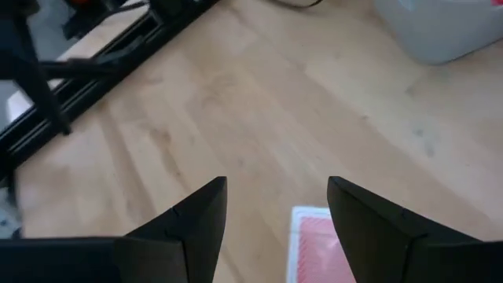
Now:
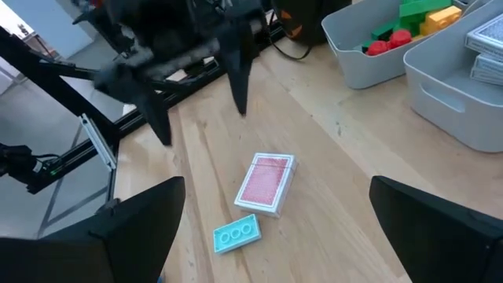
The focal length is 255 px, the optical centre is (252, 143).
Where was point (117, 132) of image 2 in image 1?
[6, 158]
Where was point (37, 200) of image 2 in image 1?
out of view
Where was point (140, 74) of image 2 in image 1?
moved
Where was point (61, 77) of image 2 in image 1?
out of view
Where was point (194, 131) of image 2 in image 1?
[149, 147]
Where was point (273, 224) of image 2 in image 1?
out of view
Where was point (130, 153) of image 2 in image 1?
[43, 196]
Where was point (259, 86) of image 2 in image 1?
[246, 60]
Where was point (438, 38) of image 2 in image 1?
out of view
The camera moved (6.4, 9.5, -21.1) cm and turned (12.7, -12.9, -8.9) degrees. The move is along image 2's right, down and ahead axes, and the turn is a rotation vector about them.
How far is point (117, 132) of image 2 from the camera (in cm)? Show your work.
Same point in image 1: (6, 158)
Lens distortion: small
Without the rotation = (6, 158) rotated by (-12.7, 12.9, 8.9) degrees = (91, 180)
Parallax in y = 180 - 132 = 48 px
Pixels from centre = 180 - 143 = 37 px
Depth = (focal length * move down - pixels from centre * move ahead) / parallax = (255 * 9.5 - 37 * (-21.1)) / 48 = (2422.5 - (-780.7)) / 48 = 3203.2 / 48 = 66.7 cm
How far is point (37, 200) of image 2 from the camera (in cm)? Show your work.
Same point in image 1: out of view, so can't triangulate
Depth by eye ≈ 252.3 cm
